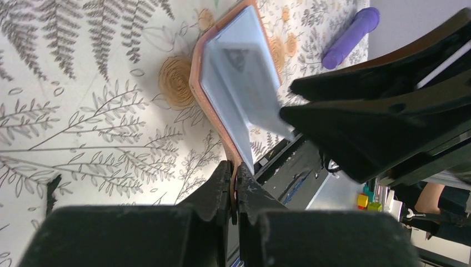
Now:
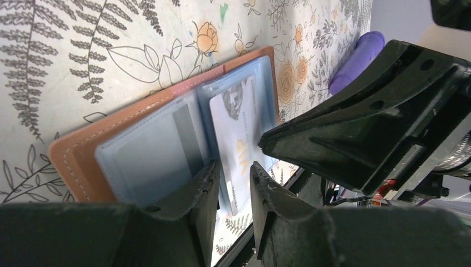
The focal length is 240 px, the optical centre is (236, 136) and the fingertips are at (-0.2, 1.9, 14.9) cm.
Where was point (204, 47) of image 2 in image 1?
[203, 27]
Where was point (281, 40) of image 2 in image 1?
[269, 20]
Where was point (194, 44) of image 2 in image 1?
[196, 25]
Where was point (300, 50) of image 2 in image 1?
[288, 28]
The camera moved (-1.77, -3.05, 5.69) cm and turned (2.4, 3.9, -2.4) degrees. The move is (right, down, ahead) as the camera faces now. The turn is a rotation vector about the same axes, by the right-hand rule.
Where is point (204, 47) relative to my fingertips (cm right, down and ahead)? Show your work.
In image 1: (203, 27)
Lens distortion: small
With the camera's turn undone = (203, 27) rotated by (-2.4, -3.9, 2.4) degrees = (191, 36)
Shift in x = 191 - 204 = -13 px
Pixels from centre = 191 - 236 = -45 px
Depth = (focal length × move right - pixels from centre × move ahead) / shift = (240 × (-1.77) - (-45) × 5.69) / (-13) = (-424.8 - (-256.05)) / (-13) = -168.75 / (-13) = 13.0 cm
Right of the camera = (x - centre x) × depth / focal length = (204 - 236) × 13.0 / 240 = -1.7 cm
Down from the camera = (y - centre y) × depth / focal length = (47 - 136) × 13.0 / 240 = -4.8 cm
From the fingertips = (right, down, depth) - fingertips = (-1.7, -4.8, 13.0) - (-0.2, 1.9, 14.9) = (-1.5, -6.7, -1.9) cm
Would closing now pinch that exact spot? no
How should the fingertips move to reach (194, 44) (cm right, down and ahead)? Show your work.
In image 1: (196, 25)
Lens distortion: small
With the camera's turn undone = (196, 25) rotated by (-2.4, -3.9, 2.4) degrees = (184, 34)
Shift in x = 184 - 194 = -10 px
Pixels from centre = 184 - 236 = -52 px
Depth = (focal length × move right - pixels from centre × move ahead) / shift = (240 × (-1.77) - (-52) × 5.69) / (-10) = (-424.8 - (-295.88)) / (-10) = -128.92 / (-10) = 12.9 cm
Right of the camera = (x - centre x) × depth / focal length = (194 - 236) × 12.9 / 240 = -2.3 cm
Down from the camera = (y - centre y) × depth / focal length = (44 - 136) × 12.9 / 240 = -4.9 cm
From the fingertips = (right, down, depth) - fingertips = (-2.3, -4.9, 12.9) - (-0.2, 1.9, 14.9) = (-2.1, -6.8, -2.0) cm
Would closing now pinch that exact spot? no
